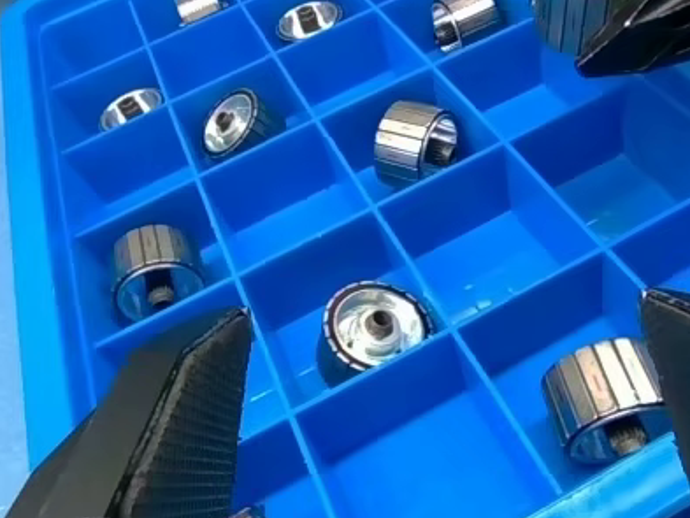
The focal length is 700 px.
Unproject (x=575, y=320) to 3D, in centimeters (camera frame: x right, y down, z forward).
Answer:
(7.6, 2.1, 22.7)

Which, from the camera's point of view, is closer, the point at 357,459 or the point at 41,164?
the point at 357,459

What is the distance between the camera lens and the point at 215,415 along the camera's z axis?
0.087 metres

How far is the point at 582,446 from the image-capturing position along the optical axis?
19.7 centimetres

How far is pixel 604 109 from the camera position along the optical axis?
260 millimetres

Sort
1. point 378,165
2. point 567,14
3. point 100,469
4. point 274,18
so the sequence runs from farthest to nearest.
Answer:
1. point 274,18
2. point 378,165
3. point 567,14
4. point 100,469

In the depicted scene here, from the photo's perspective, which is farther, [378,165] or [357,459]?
[378,165]

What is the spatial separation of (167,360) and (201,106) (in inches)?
9.53

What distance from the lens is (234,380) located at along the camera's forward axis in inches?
3.86

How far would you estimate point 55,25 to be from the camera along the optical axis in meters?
0.359

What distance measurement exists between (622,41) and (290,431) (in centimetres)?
14.9

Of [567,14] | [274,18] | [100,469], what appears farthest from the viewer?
[274,18]

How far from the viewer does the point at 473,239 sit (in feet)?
0.863

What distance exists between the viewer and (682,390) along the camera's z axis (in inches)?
3.51

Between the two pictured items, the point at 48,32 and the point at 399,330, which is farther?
the point at 48,32

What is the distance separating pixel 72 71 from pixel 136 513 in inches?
13.80

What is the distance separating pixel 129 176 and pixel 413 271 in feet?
0.495

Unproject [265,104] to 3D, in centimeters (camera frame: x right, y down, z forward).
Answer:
(-3.5, -6.8, 30.0)

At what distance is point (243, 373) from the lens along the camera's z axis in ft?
0.337

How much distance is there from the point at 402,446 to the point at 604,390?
2.64 inches

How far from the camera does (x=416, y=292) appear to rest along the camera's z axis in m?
0.240

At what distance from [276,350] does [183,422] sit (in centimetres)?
16.1

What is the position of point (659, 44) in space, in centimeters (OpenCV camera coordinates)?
(9.2, -6.3, 19.4)
